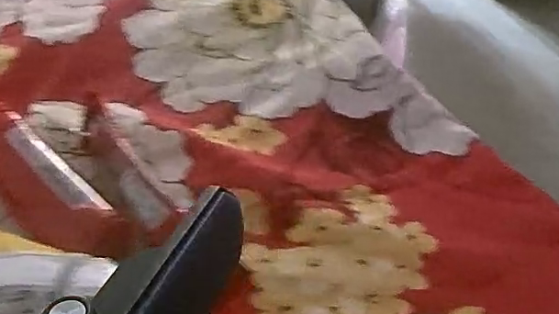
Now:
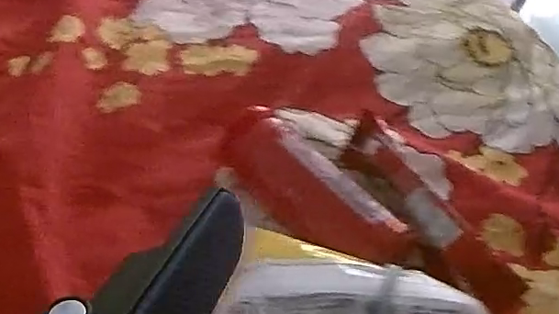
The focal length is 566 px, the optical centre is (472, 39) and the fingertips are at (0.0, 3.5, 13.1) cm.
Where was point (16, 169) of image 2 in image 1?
out of view
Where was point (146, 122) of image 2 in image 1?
out of view
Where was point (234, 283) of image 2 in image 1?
out of view
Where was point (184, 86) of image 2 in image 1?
out of view
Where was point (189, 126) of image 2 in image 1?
out of view
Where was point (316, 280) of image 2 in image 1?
[9, 273]
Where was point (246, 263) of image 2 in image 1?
out of view
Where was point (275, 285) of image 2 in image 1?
out of view
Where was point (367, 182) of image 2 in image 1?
[91, 167]
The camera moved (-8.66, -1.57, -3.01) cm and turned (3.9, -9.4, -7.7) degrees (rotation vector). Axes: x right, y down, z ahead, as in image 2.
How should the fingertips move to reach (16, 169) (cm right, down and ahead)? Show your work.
Same point in image 1: out of view, so can't triangulate
Depth ≈ 16.9 cm
Right of the camera ≈ -18.5 cm
Down from the camera ≈ 5.3 cm
Offset = (right, down, depth) - fingertips = (-18.5, 5.3, 16.9) - (0.0, 3.5, 13.1) = (-18.5, 1.8, 3.8) cm
Would closing now pinch that exact spot? no
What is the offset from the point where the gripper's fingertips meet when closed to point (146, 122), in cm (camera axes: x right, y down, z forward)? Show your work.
Same point in image 1: out of view, so can't triangulate
Depth ≈ 23.6 cm
Right of the camera ≈ -15.6 cm
Down from the camera ≈ 4.0 cm
Offset = (right, down, depth) - fingertips = (-15.6, 4.0, 23.6) - (0.0, 3.5, 13.1) = (-15.6, 0.5, 10.5) cm
Would closing now pinch that exact spot? no
